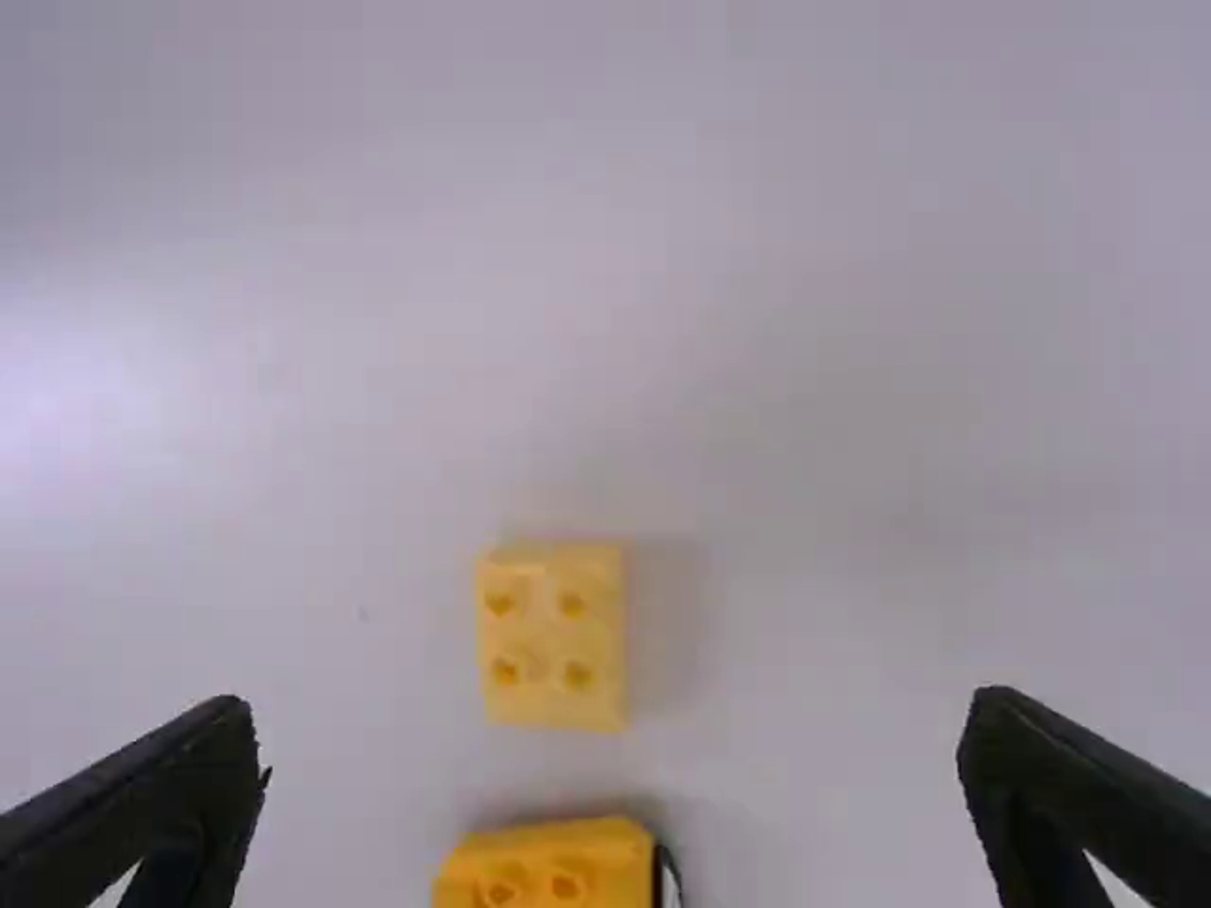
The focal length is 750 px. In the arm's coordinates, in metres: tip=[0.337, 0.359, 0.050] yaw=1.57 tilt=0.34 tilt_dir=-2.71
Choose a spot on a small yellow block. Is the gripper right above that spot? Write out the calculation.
Small yellow block: at (551, 640)
Where the gripper would land: (667, 557)
Gap right in the image: about -0.025 m
Gap up in the image: about -0.016 m
Image right, in the arm's axes = (cos(yaw), sin(yaw)) = (cos(1.57), sin(1.57)) = (0.001, 1.000)
Image up, in the arm's axes = (-sin(yaw), cos(yaw)) = (-1.000, 0.001)
Move = gap right * image right + gap up * image up = -0.025 * (0.001, 1.000) + (-0.016) * (-1.000, 0.001) = (0.016, -0.025) m
Target = tip + move = (0.337, 0.359) + (0.016, -0.025) = (0.353, 0.334) m
Length of the move = sqrt(0.016^2 + (-0.025)^2) = 0.030 m
Lined up (within 0.02 m)? 0.030 >= 0.02, so no
